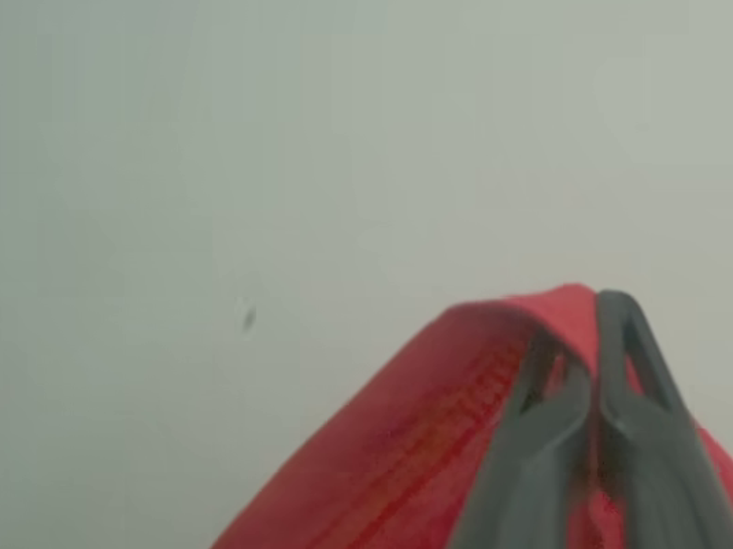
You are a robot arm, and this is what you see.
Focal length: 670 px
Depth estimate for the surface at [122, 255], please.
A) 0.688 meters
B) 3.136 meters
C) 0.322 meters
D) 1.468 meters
C) 0.322 meters
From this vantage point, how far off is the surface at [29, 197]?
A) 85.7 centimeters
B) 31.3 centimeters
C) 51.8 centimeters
B) 31.3 centimeters
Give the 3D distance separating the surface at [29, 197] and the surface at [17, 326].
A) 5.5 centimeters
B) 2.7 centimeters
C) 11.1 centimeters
A) 5.5 centimeters
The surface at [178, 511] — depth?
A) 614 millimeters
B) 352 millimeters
B) 352 millimeters
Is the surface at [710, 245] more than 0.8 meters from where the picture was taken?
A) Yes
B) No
B) No
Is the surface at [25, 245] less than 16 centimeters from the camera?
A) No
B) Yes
A) No
